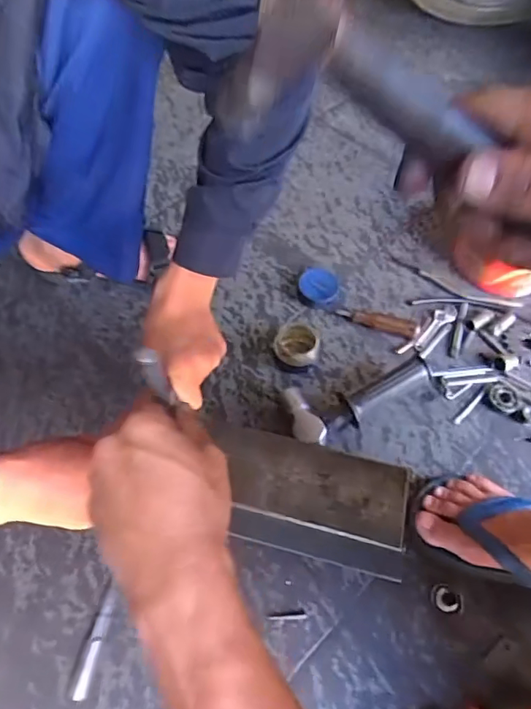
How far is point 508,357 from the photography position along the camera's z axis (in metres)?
0.692

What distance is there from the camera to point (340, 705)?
49.4 cm

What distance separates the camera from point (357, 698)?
498mm

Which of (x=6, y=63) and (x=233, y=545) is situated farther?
(x=233, y=545)

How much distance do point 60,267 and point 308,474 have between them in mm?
447

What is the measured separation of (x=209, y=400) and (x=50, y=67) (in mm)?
390

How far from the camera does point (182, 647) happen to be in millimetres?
245

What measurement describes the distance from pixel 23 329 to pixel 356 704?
1.963 ft

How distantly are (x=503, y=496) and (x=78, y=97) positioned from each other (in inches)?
23.35

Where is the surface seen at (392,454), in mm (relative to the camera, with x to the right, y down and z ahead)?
(158, 124, 626)

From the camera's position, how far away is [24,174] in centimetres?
39.7

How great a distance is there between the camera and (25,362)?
2.170 ft

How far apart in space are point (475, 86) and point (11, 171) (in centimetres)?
104.2

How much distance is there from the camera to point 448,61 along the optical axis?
107.0cm

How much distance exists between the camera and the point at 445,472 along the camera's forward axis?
0.616 meters

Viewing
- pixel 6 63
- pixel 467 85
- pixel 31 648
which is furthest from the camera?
pixel 467 85

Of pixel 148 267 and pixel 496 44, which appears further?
pixel 496 44

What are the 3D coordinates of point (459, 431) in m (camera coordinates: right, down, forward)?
(0.248, 0.098, 0.643)

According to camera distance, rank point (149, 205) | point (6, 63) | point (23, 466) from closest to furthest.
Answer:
point (6, 63) → point (23, 466) → point (149, 205)

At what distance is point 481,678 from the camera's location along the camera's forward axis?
0.509m

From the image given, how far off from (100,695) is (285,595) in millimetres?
201

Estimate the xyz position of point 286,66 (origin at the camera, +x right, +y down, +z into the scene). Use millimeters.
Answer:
(8, -109, 190)
